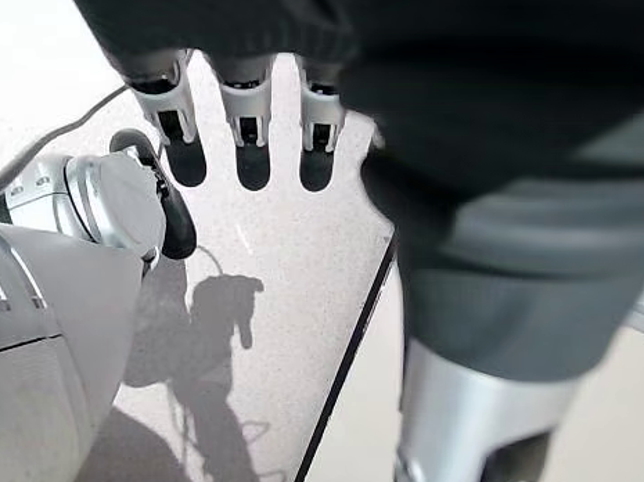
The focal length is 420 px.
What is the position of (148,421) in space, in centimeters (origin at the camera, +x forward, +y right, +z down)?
(68.3, -30.3, 31.5)

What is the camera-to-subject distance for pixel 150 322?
667 mm

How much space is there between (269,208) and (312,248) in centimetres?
10.2

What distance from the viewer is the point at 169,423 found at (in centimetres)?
69.6

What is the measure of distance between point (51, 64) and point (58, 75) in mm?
14

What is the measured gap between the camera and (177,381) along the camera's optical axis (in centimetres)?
69.3

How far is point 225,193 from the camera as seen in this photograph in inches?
26.71

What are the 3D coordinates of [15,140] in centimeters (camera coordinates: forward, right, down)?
(56.1, -41.3, -13.5)

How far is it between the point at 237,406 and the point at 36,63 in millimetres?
600

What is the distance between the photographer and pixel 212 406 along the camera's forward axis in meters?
0.718

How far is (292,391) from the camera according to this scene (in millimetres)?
764

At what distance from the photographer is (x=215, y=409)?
720 millimetres

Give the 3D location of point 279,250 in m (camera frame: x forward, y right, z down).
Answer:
(0.722, -0.075, 0.015)

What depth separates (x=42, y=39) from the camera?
558 millimetres

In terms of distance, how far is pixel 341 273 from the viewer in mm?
767

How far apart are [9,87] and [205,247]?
327 millimetres
